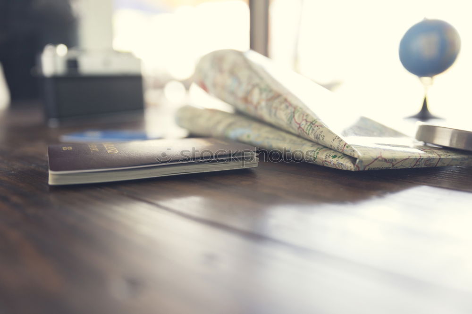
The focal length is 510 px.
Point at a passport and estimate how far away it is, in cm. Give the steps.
Position in the image: (145, 159)
Endpoints: (49, 164), (256, 153)
Size in the image = √((256 − 49)² + (164 − 153)²) = 207 px
True size ≈ 13.6 cm
Distance from the camera = focal length × true size / size in the image = 510 × 13.6 / 207 = 33.5 cm
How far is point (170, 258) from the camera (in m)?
0.254
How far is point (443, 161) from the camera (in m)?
0.350
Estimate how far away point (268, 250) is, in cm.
25.9
